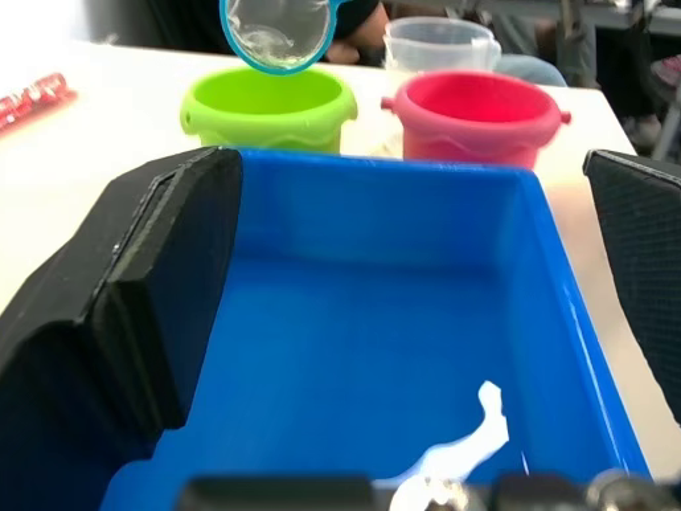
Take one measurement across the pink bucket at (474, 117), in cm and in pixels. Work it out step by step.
Actual size ~ 11.1 cm
Edges: (395, 111), (561, 124)
Size in pixels = sqrt((561 - 395)**2 + (124 - 111)**2) = 167 px
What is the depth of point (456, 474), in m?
0.207
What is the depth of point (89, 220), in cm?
6.5
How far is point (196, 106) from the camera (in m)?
0.324
